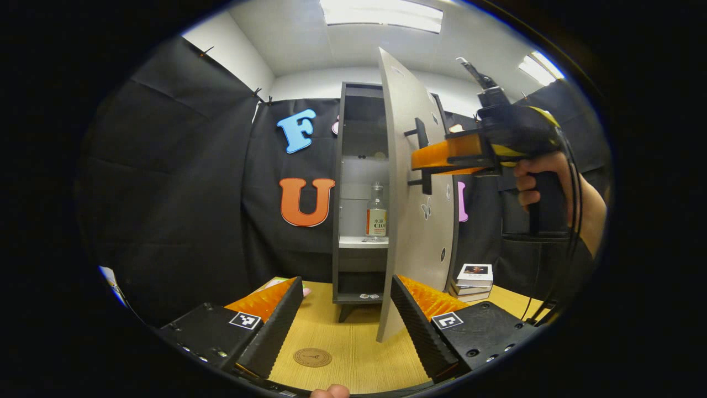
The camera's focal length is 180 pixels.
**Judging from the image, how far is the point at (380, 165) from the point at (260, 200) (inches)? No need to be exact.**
That's roughly 26 inches.

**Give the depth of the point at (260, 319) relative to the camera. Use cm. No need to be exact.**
About 7 centimetres.

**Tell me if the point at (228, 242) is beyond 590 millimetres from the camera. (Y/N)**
Y

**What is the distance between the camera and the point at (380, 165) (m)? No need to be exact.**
It's about 0.74 metres away.

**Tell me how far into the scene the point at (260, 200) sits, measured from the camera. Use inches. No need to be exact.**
The depth is 35 inches.

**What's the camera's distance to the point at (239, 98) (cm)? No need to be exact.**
Approximately 74 centimetres.

